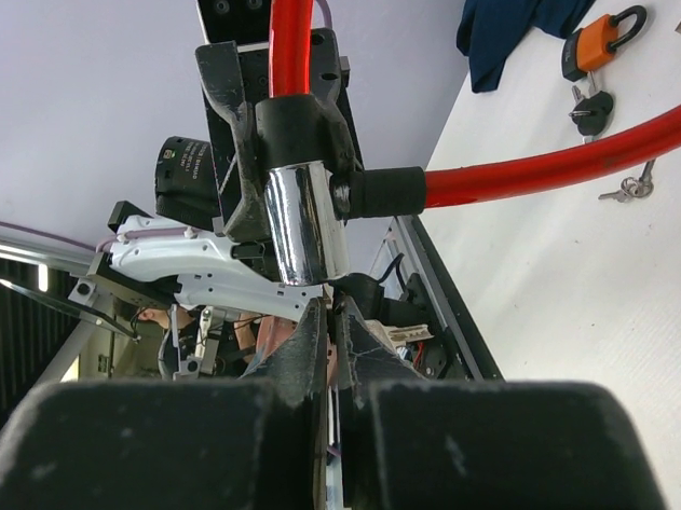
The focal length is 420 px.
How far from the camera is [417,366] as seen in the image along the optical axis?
0.575 metres

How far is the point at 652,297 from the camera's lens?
28.5 centimetres

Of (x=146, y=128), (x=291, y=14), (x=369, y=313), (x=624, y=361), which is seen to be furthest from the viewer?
(x=146, y=128)

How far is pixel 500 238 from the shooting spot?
0.478 meters

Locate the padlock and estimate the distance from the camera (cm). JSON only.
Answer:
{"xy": [602, 36], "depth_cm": 36.8}

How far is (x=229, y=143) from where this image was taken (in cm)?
20.3

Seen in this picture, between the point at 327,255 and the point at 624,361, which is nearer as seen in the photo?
the point at 327,255

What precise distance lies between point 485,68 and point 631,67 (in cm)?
25.4

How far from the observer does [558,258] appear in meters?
0.382

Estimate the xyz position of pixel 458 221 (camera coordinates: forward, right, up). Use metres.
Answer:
(0.588, 0.164, 0.047)

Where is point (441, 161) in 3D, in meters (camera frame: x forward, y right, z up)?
(0.689, 0.166, 0.154)

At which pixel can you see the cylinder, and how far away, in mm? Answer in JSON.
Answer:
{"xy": [302, 226], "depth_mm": 131}

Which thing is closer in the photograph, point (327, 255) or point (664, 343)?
point (327, 255)

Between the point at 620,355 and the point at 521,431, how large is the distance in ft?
1.080

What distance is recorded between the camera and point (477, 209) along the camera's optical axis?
54.6 cm

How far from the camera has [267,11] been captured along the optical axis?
0.231 m

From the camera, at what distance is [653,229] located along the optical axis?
29.6 centimetres

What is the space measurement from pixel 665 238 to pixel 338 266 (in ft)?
0.883

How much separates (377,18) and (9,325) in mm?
2411
